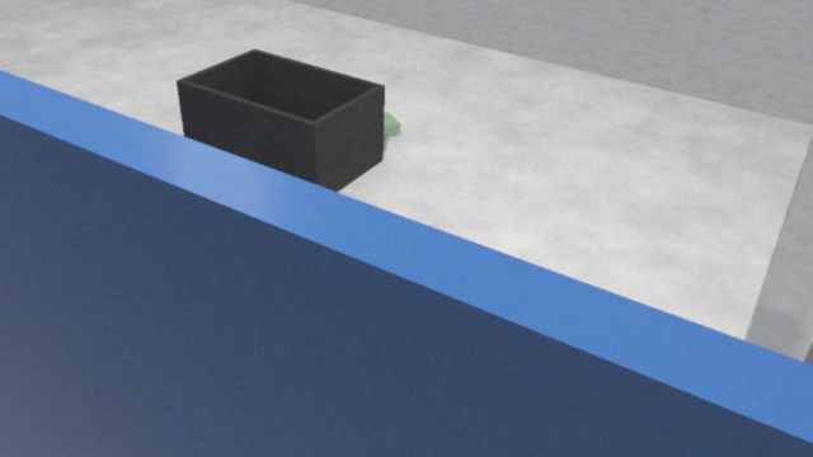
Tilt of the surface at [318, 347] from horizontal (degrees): 90 deg
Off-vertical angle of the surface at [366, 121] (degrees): 0 deg
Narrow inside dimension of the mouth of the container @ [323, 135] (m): 0.100 metres
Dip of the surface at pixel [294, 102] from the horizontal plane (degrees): 90 deg
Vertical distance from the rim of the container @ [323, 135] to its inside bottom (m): 0.077 metres
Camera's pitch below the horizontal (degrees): 33 deg
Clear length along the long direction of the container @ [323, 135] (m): 0.156 metres
